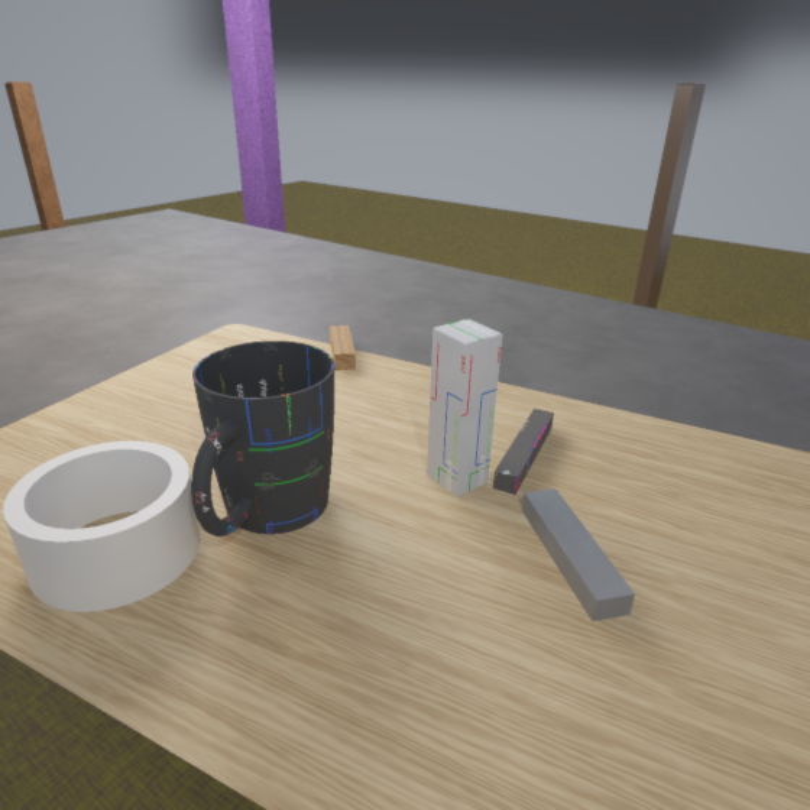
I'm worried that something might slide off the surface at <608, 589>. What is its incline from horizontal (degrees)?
0°
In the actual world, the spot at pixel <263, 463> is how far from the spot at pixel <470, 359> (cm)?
13.7 cm
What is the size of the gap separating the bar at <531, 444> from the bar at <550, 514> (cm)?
1.8 cm
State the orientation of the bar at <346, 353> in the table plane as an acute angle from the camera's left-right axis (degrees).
80°
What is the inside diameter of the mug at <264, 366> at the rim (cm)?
7.9 cm
